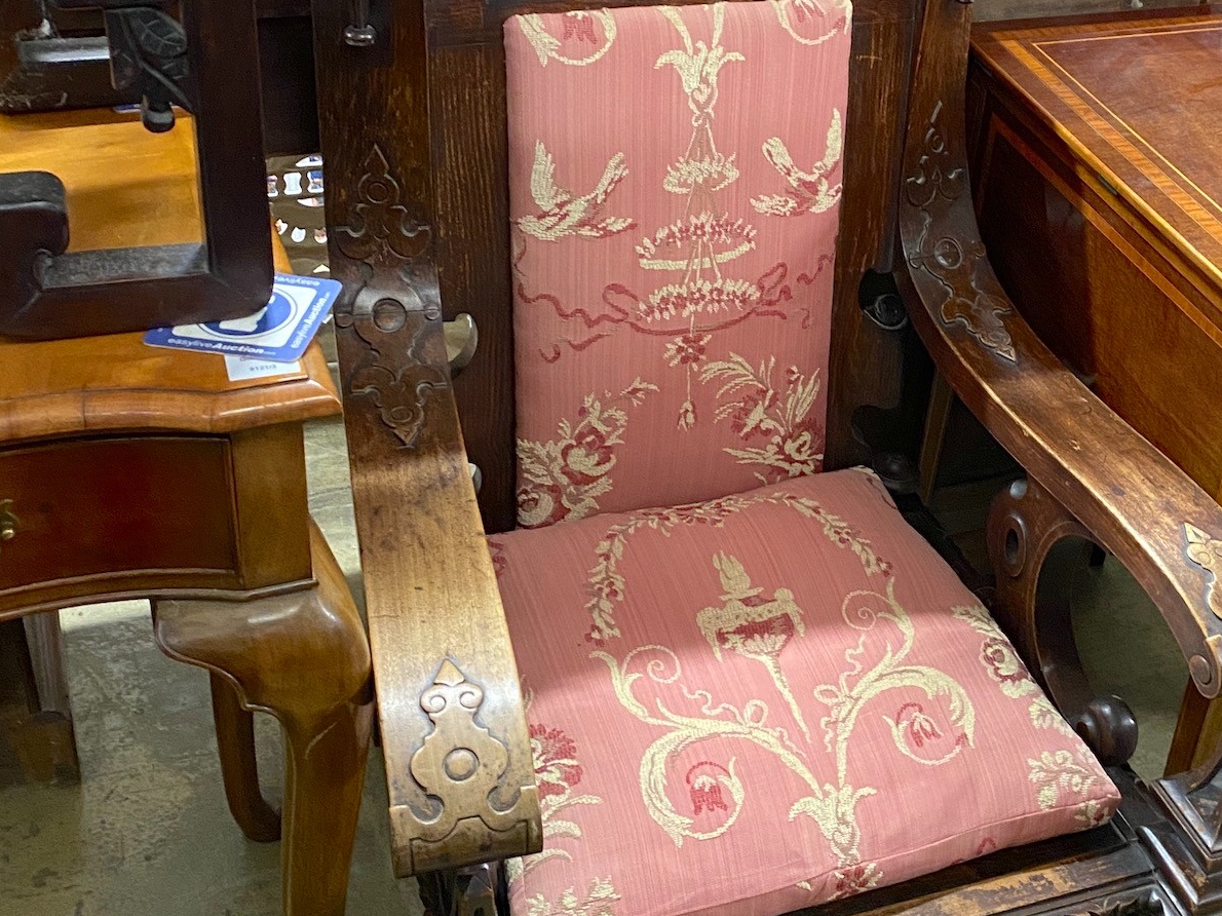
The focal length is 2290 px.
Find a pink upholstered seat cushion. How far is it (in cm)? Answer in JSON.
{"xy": [763, 719], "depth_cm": 190.1}
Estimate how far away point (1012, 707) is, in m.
1.964
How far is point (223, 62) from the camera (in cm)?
156.2
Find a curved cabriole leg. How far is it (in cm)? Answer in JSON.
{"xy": [314, 819], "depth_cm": 177.2}
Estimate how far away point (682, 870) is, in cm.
179.7
